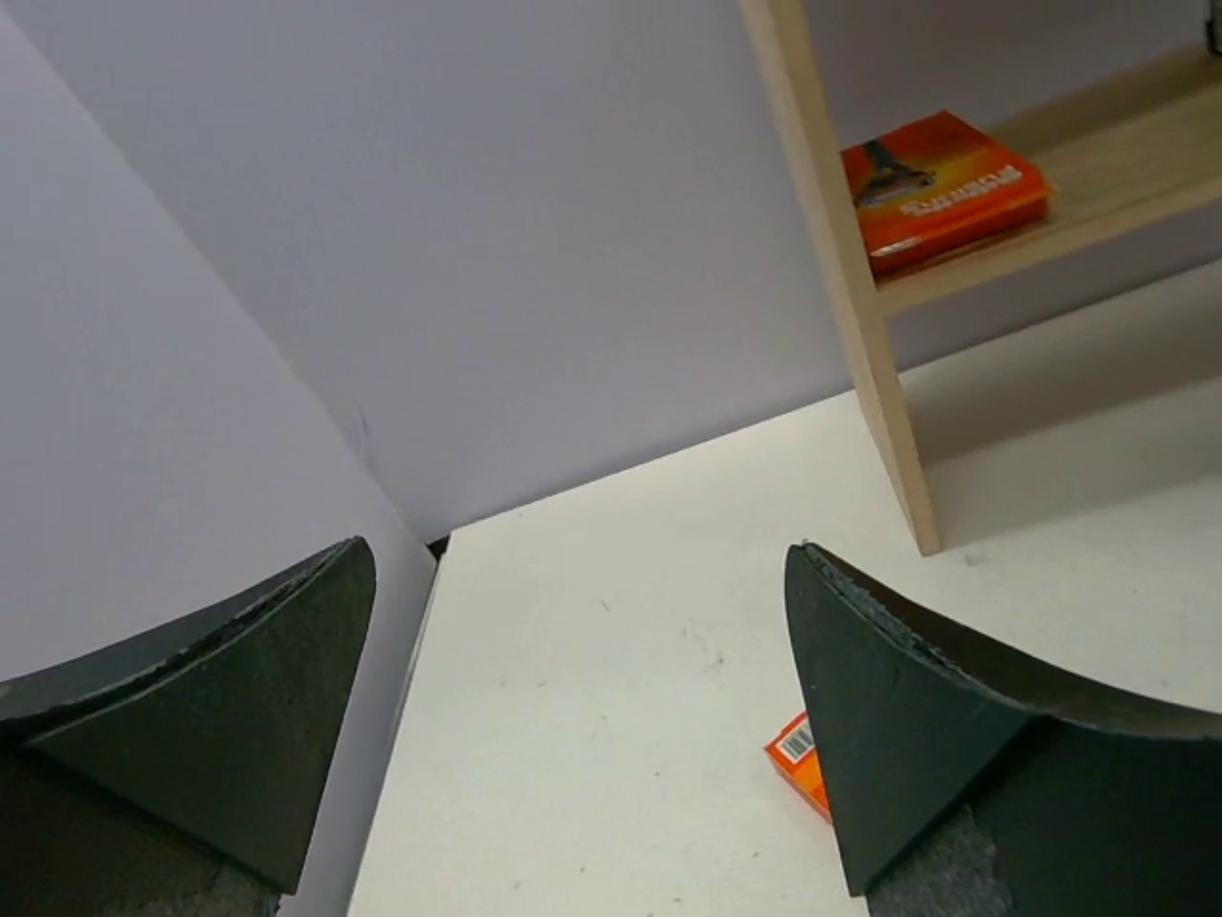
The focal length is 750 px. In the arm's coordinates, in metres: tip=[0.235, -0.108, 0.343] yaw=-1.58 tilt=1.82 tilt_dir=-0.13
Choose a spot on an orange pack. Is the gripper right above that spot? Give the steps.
Orange pack: at (936, 186)
Spot straight below the gripper: below the image
Gap right in the image ≈ 0.176 m
Gap up in the image ≈ 0.361 m
Image right, in the arm's axes = (cos(yaw), sin(yaw)) = (cos(-1.58), sin(-1.58)) = (-0.009, -1.000)
Image up, in the arm's axes = (-sin(yaw), cos(yaw)) = (1.000, -0.009)
Move = gap right × image right + gap up × image up = 0.176 × (-0.009, -1.000) + 0.361 × (1.000, -0.009) = (0.359, -0.179) m
New position = tip + move = (0.235, -0.108) + (0.359, -0.179) = (0.594, -0.287) m
Distance to move = √(0.359² + (-0.179)²) = 0.401 m
Lined up (within 0.02 m)? 0.401 ≥ 0.02, so no
